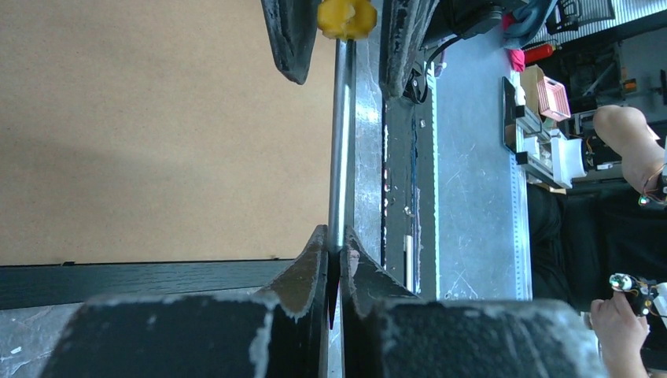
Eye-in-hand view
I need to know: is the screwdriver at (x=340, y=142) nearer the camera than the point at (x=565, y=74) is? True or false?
True

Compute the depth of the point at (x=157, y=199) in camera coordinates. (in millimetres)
201 millimetres, roughly.

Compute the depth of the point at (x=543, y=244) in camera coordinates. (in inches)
About 42 inches from the camera.

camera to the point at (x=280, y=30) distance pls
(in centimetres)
The depth is 9 centimetres.

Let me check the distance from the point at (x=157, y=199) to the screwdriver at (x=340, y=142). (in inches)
approx 6 inches

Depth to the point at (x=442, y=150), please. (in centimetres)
52 centimetres from the camera.

